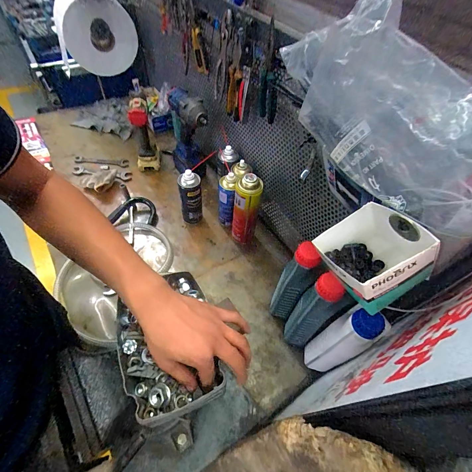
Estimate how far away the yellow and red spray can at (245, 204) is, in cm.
74.1
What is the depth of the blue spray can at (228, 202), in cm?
79.8
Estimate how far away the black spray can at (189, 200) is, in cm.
79.4
